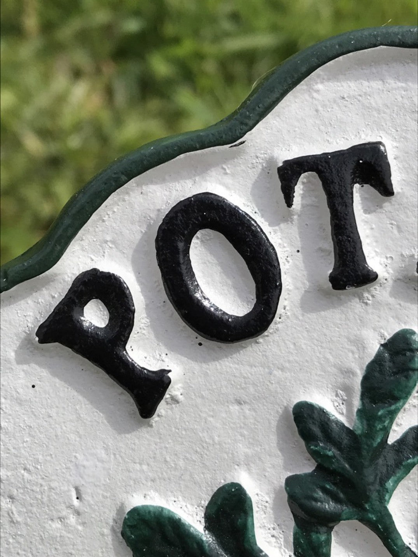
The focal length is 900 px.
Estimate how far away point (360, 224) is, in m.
0.186
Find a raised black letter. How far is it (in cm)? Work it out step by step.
Pixel: (186, 278)
Endpoints: (184, 199), (250, 337)
Size in the image = √((250 - 184)² + (337 - 199)²) = 153 px
Actual size ≈ 3.1 cm
Depth = focal length · actual size / size in the image = 900 · 3.1 / 153 = 18.2 cm
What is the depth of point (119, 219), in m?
0.187
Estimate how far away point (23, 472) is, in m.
0.190
